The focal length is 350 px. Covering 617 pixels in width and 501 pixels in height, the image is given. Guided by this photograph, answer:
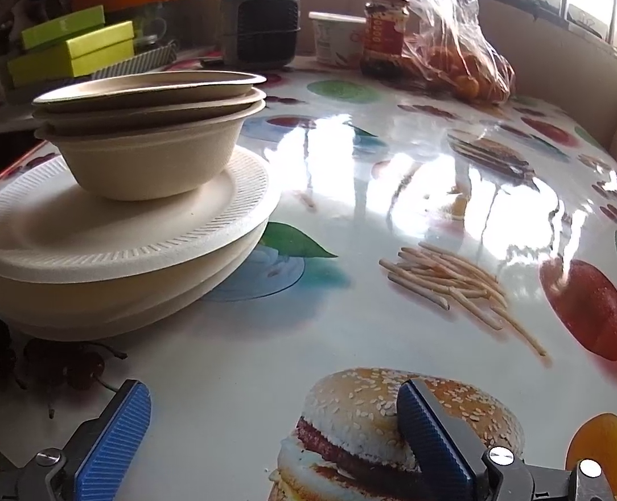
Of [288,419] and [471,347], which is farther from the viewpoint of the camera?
[471,347]

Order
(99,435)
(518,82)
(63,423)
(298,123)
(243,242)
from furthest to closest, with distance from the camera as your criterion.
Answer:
(518,82) → (298,123) → (243,242) → (63,423) → (99,435)

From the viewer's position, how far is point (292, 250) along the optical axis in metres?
0.174

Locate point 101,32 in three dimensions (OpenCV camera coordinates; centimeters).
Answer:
(-33.5, -38.7, 43.6)

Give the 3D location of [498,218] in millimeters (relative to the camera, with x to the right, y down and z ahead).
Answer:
(130, -25, 215)

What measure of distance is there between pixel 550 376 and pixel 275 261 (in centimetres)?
14.4

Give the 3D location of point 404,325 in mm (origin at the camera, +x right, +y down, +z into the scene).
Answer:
(41, 31, 143)

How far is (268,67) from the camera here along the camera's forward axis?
0.475 m

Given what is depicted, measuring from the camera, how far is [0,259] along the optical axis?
0.099m

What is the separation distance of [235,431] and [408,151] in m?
0.246

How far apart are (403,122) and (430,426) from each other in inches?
12.15

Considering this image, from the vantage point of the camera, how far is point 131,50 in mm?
517

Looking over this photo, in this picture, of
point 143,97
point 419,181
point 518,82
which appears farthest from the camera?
point 518,82

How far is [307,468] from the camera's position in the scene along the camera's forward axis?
9.7cm

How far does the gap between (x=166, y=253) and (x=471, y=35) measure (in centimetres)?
58.1

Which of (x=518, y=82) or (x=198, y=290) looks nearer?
(x=198, y=290)

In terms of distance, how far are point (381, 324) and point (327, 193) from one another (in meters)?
0.100

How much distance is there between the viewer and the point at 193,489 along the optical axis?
8.7 cm

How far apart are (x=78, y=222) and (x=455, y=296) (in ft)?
0.627

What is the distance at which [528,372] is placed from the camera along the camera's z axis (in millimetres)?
127

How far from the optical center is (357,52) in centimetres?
49.8

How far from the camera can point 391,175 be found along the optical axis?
0.241 metres

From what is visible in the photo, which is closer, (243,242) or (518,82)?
(243,242)
